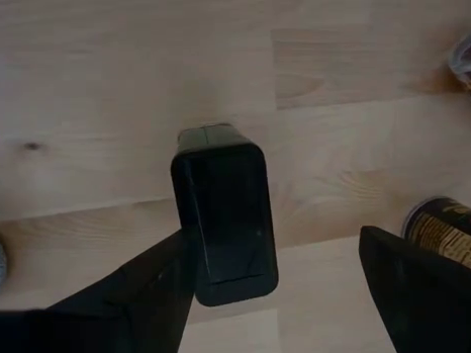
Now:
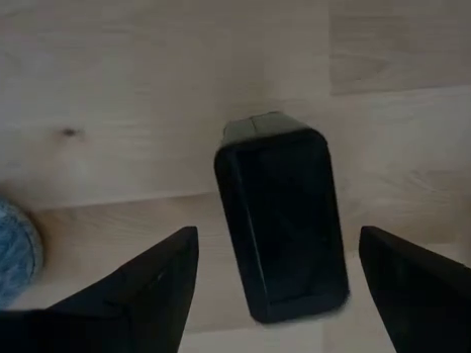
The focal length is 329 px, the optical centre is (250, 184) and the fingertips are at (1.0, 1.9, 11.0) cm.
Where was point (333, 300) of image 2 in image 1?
[269, 282]
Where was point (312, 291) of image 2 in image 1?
[250, 274]
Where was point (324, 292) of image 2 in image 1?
[260, 274]
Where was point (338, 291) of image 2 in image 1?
[271, 273]
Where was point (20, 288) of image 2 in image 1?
out of view
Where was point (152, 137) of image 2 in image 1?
[111, 149]
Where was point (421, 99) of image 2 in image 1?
[350, 112]
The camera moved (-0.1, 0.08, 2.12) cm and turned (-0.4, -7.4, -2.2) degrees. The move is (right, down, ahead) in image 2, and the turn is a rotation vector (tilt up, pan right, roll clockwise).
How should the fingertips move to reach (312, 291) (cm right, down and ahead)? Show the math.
Match in image 1: (250, 274)
Lens distortion: small, but there's too little parallax to triangulate reliably
Estimated depth ≈ 9.6 cm
Right of the camera = (x − centre x) × depth ÷ focal length = (312 − 250) × 9.6 ÷ 329 = 1.8 cm
Down from the camera = (y − centre y) × depth ÷ focal length = (291 − 184) × 9.6 ÷ 329 = 3.1 cm
From the fingertips = (right, down, depth) − fingertips = (1.8, 3.1, 9.6) − (1.0, 1.9, 11.0) = (0.8, 1.2, -1.4) cm
Between the fingers? yes
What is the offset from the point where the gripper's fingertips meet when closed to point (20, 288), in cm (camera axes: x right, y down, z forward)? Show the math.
Match in image 1: out of view, so can't triangulate
Estimated depth ≈ 15.4 cm
Right of the camera ≈ -10.9 cm
Down from the camera ≈ 5.0 cm
From the fingertips = (right, down, depth) − fingertips = (-10.9, 5.0, 15.4) − (1.0, 1.9, 11.0) = (-11.9, 3.1, 4.4) cm
Between the fingers? no
